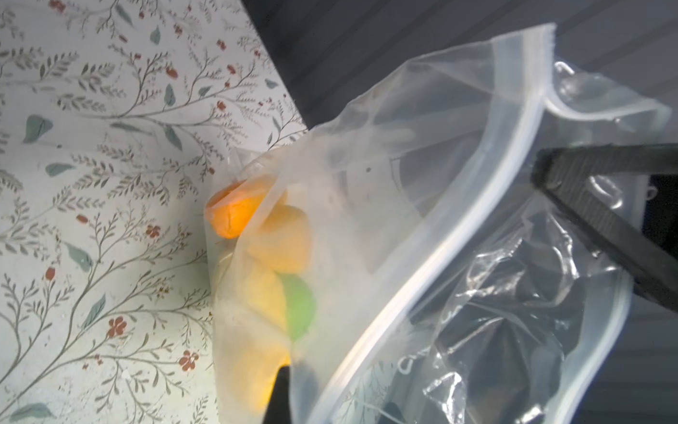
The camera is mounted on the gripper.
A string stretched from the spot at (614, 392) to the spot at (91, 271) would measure 778mm.
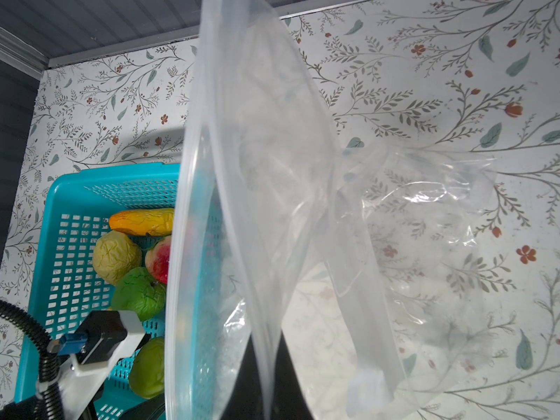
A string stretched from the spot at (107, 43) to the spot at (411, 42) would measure 614mm.
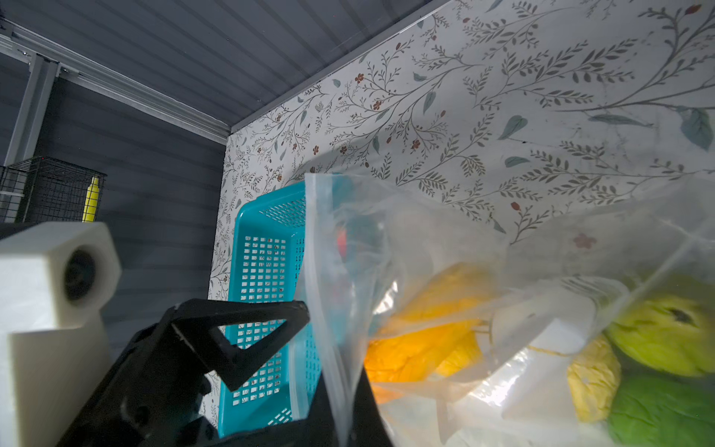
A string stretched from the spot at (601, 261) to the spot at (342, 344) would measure 263mm.
